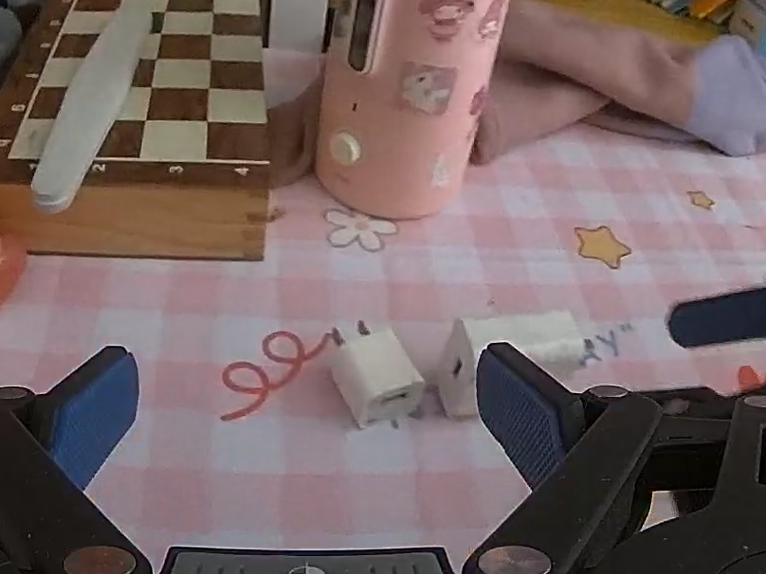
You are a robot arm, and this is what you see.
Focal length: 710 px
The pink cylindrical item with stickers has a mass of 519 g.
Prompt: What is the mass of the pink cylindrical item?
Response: 519 g

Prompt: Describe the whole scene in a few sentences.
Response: A gripper with dark blue pads reaches over a pink and white checked tablecloth, where two white chargers lie close together. Behind them are a wooden chessboard box with a long pale object resting on it and a pink cylindrical item decorated with stickers. The cloth is printed with a flower, stars and a red squiggle, and some dusty pink and lavender fabric lies at the back.

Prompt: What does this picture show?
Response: It shows a gripper above a pink checked tablecloth with two white chargers, a chessboard box and a pink cylindrical item with stickers on it.

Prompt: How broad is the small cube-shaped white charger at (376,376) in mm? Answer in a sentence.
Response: It measures about 31 millimeters.

